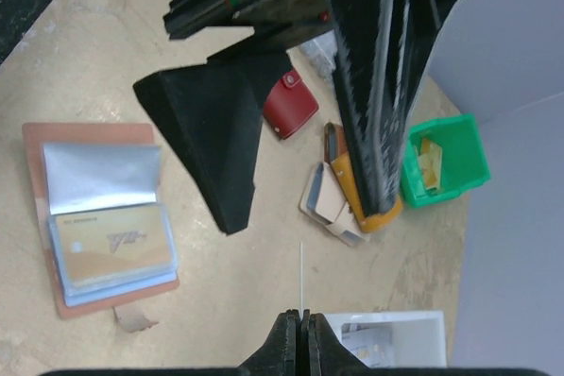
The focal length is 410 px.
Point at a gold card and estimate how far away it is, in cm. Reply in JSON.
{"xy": [113, 241], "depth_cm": 34.9}
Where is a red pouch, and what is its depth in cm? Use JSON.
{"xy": [291, 105], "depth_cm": 50.4}
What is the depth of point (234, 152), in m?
0.20
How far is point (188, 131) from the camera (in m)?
0.18
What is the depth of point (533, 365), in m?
0.59
